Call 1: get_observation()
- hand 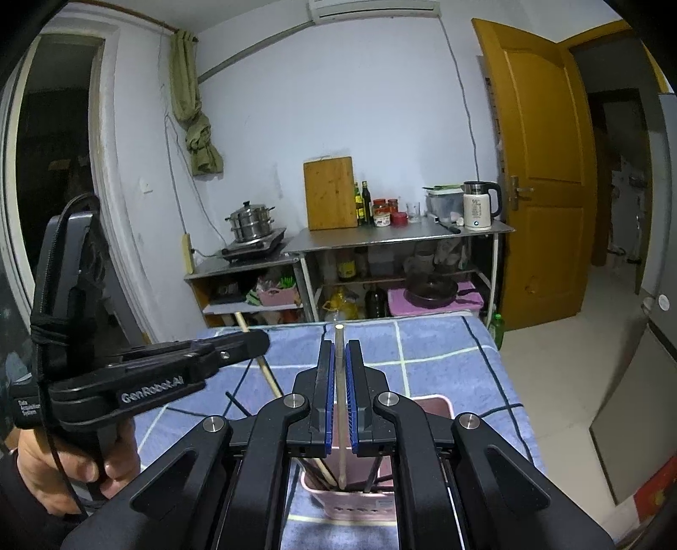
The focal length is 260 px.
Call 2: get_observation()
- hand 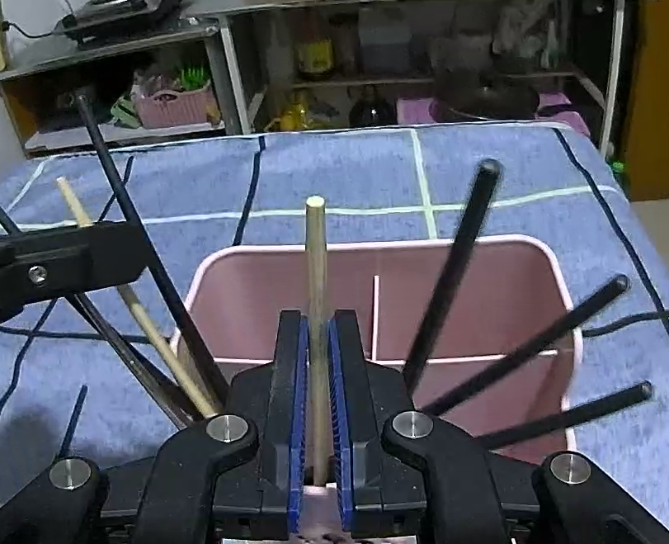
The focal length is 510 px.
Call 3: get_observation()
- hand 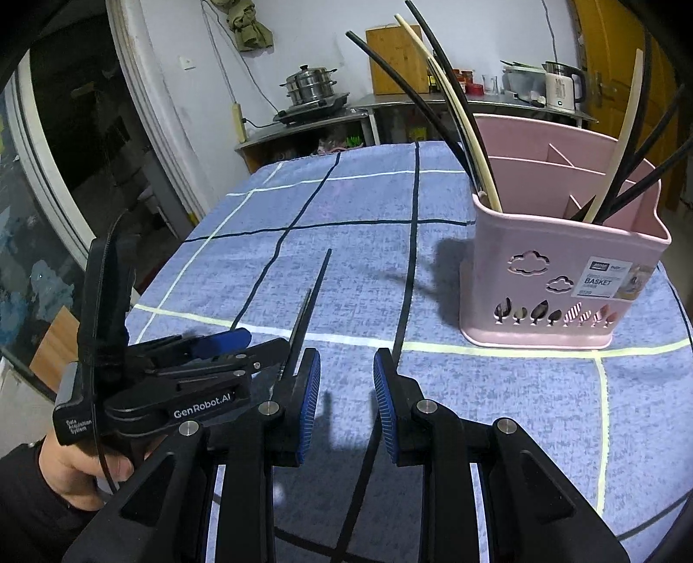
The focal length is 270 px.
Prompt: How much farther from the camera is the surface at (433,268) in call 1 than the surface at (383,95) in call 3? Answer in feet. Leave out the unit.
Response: 1.1

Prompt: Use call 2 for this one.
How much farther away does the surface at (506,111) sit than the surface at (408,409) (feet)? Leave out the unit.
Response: 3.8

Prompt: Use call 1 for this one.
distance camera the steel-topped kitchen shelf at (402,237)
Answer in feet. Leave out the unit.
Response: 3.9

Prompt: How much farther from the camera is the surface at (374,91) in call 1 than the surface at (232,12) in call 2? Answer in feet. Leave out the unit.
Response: 0.6

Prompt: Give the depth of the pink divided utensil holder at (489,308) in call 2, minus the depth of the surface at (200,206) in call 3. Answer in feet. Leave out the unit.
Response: -3.1

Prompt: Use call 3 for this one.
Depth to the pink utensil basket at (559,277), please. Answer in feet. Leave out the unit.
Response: 0.4

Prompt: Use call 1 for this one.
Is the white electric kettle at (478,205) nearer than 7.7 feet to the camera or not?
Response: yep

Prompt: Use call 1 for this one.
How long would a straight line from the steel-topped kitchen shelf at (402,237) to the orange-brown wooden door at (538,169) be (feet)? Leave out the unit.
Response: 3.0

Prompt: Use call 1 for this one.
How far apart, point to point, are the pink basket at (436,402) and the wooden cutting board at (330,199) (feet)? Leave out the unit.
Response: 4.7

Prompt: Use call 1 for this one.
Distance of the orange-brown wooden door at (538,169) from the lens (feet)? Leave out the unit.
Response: 3.3

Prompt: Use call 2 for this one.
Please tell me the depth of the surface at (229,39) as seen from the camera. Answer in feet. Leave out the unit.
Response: 3.7

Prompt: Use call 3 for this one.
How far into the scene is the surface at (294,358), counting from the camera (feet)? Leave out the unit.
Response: 0.7

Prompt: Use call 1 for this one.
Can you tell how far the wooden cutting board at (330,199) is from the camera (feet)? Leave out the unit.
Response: 5.0

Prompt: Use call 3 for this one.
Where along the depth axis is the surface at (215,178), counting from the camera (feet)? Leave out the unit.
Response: 3.8

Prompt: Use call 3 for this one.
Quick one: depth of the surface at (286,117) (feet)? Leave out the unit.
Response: 3.5

